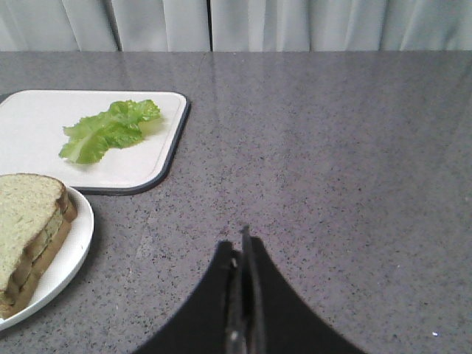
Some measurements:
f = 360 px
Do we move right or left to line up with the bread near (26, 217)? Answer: left
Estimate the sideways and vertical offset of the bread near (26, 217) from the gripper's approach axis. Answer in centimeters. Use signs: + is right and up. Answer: -20.2, -9.5
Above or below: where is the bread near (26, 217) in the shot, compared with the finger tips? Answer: above
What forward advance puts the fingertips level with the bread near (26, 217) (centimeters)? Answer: 21.1
